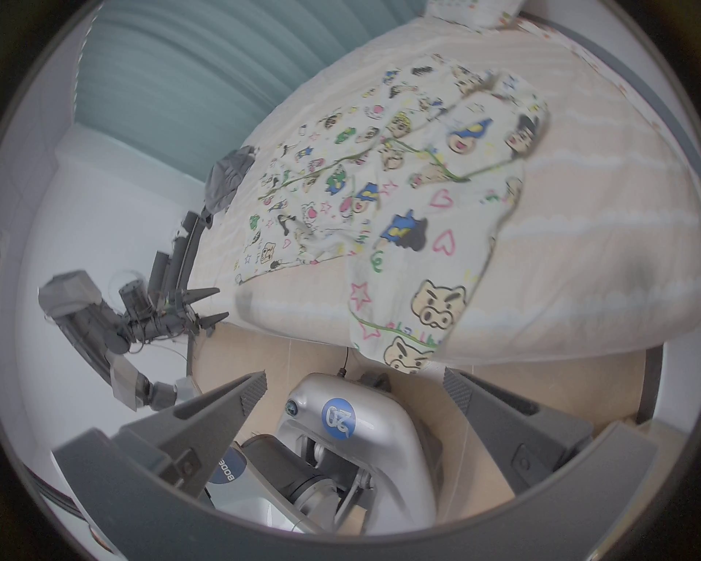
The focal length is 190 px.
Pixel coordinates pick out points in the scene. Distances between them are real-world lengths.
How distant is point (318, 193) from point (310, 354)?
0.705 m

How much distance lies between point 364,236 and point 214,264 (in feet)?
2.248

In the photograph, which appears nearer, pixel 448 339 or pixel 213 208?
pixel 448 339

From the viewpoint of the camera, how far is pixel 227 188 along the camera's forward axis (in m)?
0.744

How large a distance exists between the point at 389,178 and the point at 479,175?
110mm

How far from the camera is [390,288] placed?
181 millimetres

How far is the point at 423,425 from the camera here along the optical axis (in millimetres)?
459

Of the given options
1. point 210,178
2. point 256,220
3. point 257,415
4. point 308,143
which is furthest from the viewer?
point 257,415

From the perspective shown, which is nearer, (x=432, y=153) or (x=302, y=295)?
(x=432, y=153)

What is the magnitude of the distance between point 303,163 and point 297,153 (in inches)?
2.44

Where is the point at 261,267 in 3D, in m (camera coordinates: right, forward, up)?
(-0.179, 0.361, 0.027)

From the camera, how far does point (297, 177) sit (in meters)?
0.371

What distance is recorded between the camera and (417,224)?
0.166 meters

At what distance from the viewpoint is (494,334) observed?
0.134m

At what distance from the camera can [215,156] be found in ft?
5.491

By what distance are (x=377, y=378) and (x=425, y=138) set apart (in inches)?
22.01

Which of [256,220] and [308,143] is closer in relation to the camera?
[308,143]

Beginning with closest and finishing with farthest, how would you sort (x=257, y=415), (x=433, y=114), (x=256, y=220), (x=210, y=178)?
(x=433, y=114) < (x=256, y=220) < (x=210, y=178) < (x=257, y=415)

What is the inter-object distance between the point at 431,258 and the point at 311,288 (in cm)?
17.0

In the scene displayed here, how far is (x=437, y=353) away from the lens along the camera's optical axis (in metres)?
0.171

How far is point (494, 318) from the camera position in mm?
134

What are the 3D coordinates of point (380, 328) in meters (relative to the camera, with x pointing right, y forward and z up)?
(0.030, 0.180, -0.047)

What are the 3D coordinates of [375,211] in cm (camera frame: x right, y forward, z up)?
(3.1, 21.8, 8.3)
